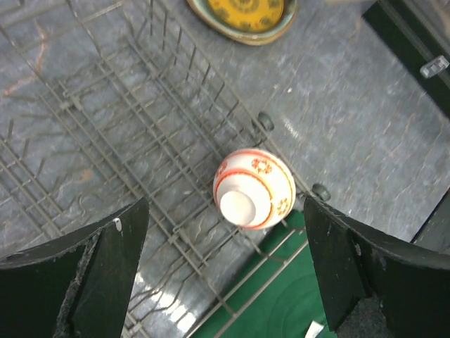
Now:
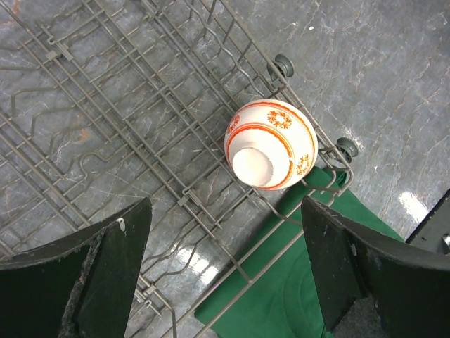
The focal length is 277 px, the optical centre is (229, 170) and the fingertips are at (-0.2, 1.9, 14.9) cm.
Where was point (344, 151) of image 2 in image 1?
[318, 196]
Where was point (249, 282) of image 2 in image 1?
[233, 315]
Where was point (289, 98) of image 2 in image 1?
[270, 149]
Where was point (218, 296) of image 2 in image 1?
[202, 334]
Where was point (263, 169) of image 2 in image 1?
[247, 209]
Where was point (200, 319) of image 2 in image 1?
out of view
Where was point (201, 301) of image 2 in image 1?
out of view
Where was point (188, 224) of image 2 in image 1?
[177, 261]
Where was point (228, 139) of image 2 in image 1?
[217, 183]
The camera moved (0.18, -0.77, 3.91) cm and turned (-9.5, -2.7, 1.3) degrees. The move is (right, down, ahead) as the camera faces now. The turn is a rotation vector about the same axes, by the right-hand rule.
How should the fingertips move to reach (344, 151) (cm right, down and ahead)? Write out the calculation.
Match in image 1: (318, 196)
Lens distortion: small
Corrected for the turn = (318, 196) rotated by (9.5, 2.7, -1.3) degrees = (333, 148)
Disparity in x = 333 − 344 = -11 px
Pixels from centre = 333 − 229 = 104 px
Depth = (focal length × move right − pixels from centre × move ahead) ÷ disparity = (277 × 0.18 − 104 × 3.91) ÷ (-11) = (49.86 − 406.64) ÷ (-11) = -356.78 ÷ (-11) = 32.4 cm
Right of the camera = (x − centre x) × depth ÷ focal length = (344 − 229) × 32.4 ÷ 277 = 13.5 cm
Down from the camera = (y − centre y) × depth ÷ focal length = (151 − 170) × 32.4 ÷ 277 = -2.2 cm
From the fingertips = (right, down, depth) − fingertips = (13.5, -2.2, 32.4) − (-0.2, 1.9, 14.9) = (13.7, -4.1, 17.5) cm
If I closed now, would that point be between the fingertips? no
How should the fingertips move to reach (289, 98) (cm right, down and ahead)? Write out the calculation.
Match in image 1: (270, 149)
Lens distortion: small
Corrected for the turn = (270, 149) rotated by (9.5, 2.7, -1.3) degrees = (284, 100)
Disparity in x = 284 − 289 = -5 px, too small to triangulate
Depth ≈ 31.1 cm
Right of the camera = (x − centre x) × depth ÷ focal length = (289 − 229) × 31.1 ÷ 277 = 6.7 cm
Down from the camera = (y − centre y) × depth ÷ focal length = (98 − 170) × 31.1 ÷ 277 = -8.1 cm
From the fingertips = (right, down, depth) − fingertips = (6.7, -8.1, 31.1) − (-0.2, 1.9, 14.9) = (6.9, -10.0, 16.2) cm
If I closed now, would that point be between the fingertips? no
